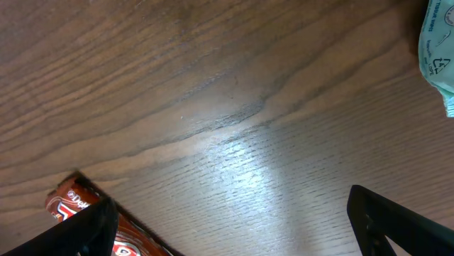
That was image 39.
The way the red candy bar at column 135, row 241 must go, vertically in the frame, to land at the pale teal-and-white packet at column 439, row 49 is up.
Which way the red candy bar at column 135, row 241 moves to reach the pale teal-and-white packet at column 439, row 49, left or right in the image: right.
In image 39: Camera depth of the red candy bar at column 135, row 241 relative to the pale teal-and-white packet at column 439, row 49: farther.
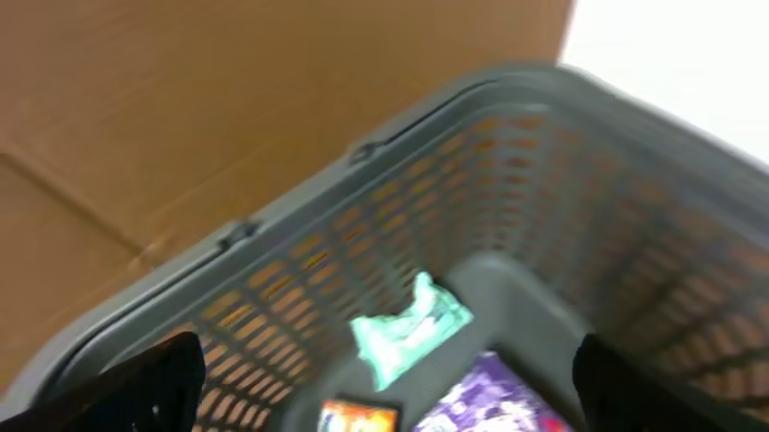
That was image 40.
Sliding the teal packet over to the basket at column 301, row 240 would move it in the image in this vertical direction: up.
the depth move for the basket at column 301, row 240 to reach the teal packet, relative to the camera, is farther
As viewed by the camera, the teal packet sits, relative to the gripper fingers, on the right.
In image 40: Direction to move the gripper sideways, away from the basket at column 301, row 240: right.
